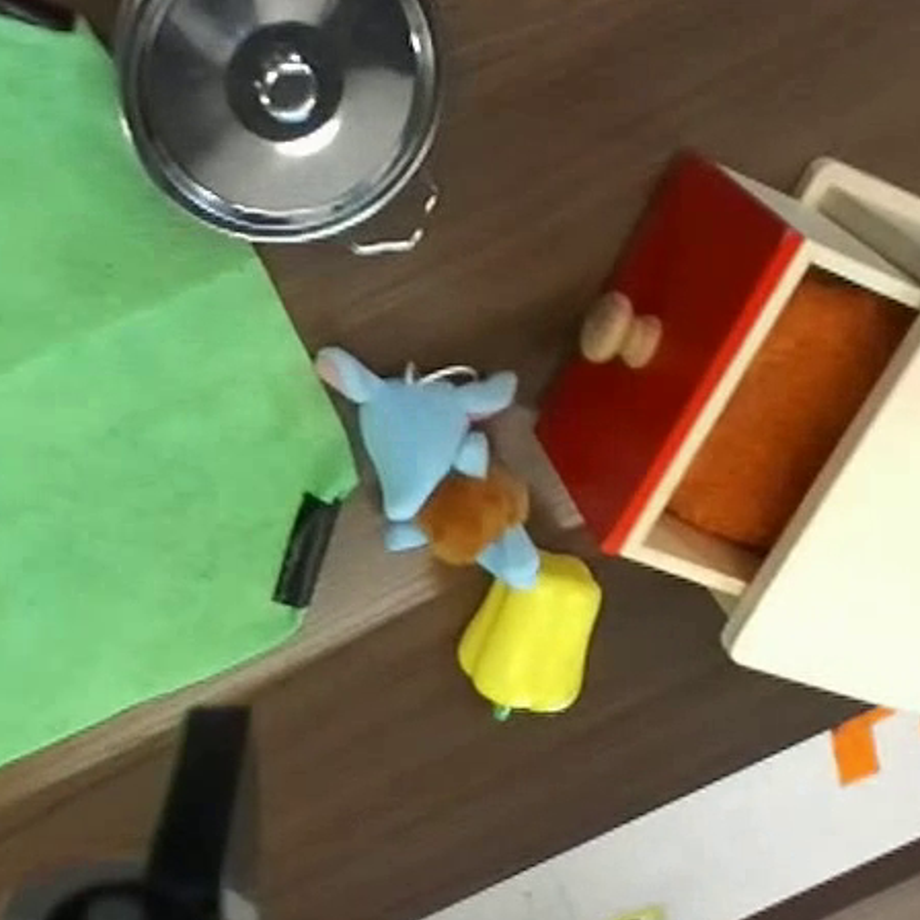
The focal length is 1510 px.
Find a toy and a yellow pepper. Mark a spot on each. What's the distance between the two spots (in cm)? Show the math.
Toy: at (448, 493), depth ≈ 53.5 cm
Yellow pepper: at (522, 654), depth ≈ 56.9 cm
Gap in the image plane ≈ 6.5 cm
Depth gap = 56.9 - 53.5 = 3.4 cm
Distance = √(gap in the image plane² + depth gap²) = √(6.5² + 3.4²) = 7.3 cm
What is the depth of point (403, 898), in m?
0.674
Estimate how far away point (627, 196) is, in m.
0.517
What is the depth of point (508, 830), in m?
0.665
